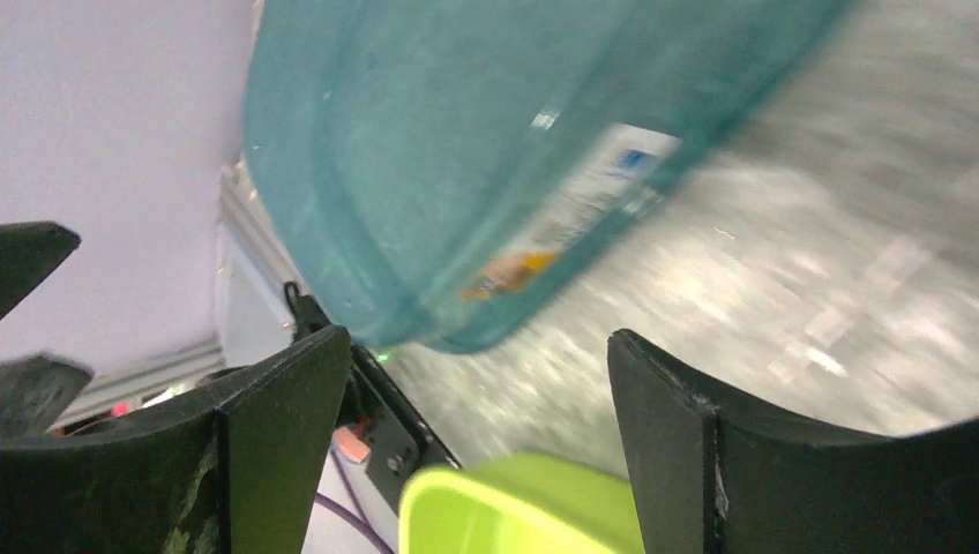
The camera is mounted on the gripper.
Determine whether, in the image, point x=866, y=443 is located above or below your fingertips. below
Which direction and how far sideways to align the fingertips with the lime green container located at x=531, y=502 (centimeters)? right: 2 cm
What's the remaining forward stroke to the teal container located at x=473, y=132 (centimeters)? 19 cm
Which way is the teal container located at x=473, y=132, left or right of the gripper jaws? left
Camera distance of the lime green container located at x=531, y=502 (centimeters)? 24 cm
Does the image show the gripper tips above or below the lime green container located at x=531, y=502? above
